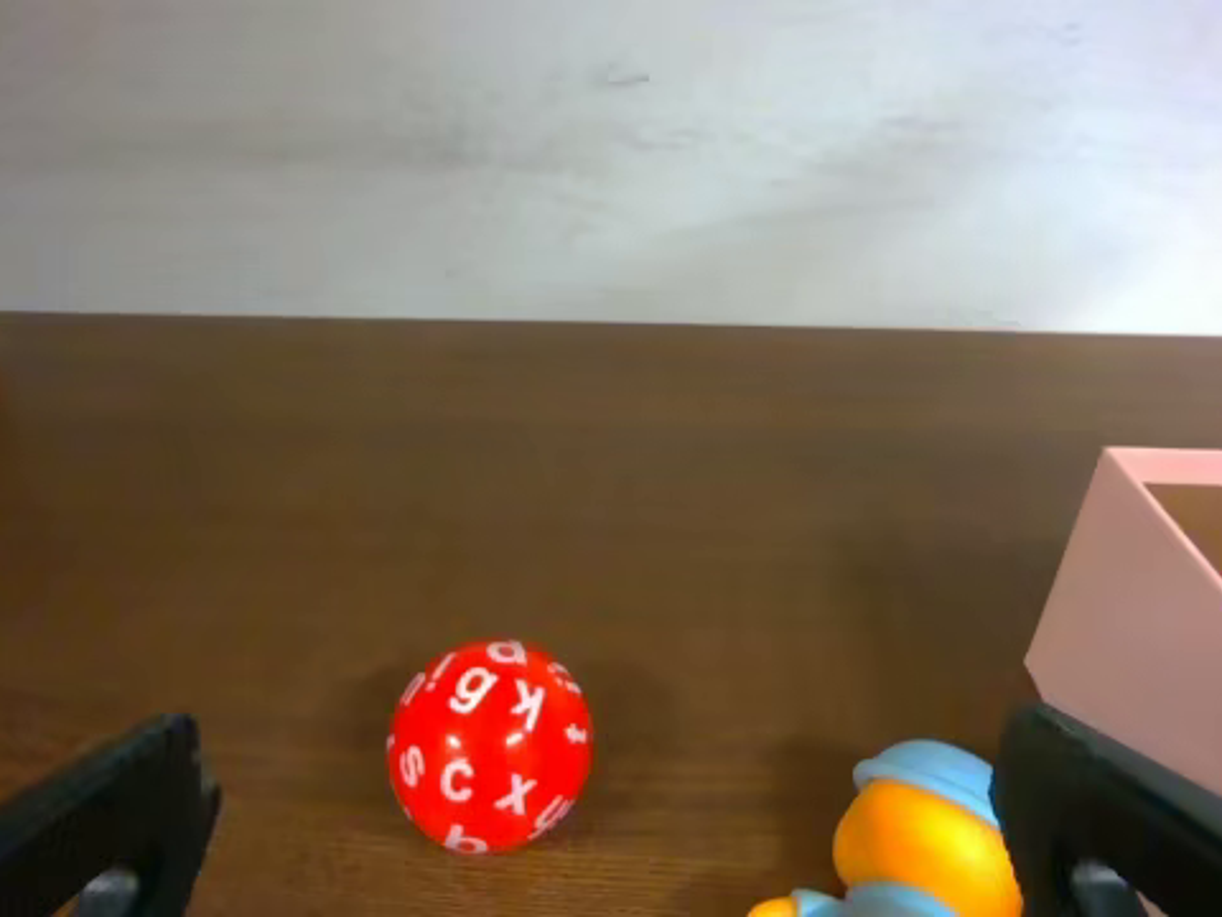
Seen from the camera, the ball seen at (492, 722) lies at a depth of 23.9 centimeters.
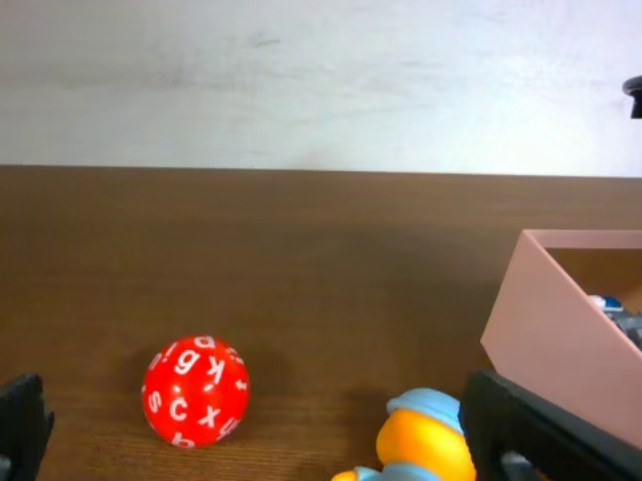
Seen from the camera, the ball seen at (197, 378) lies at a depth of 23.0 centimeters.
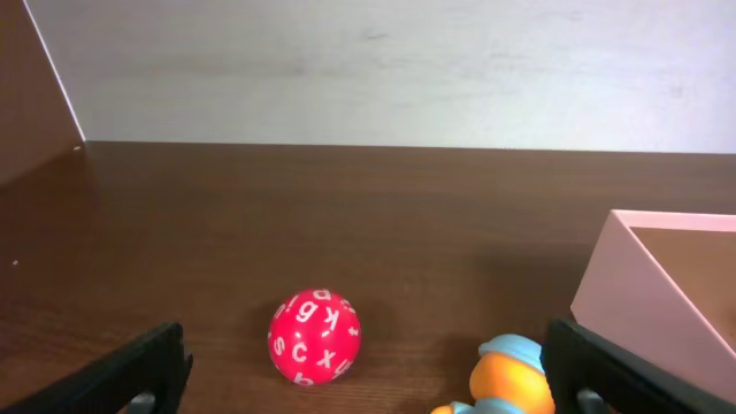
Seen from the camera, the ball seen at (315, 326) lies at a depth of 23.9 centimeters.
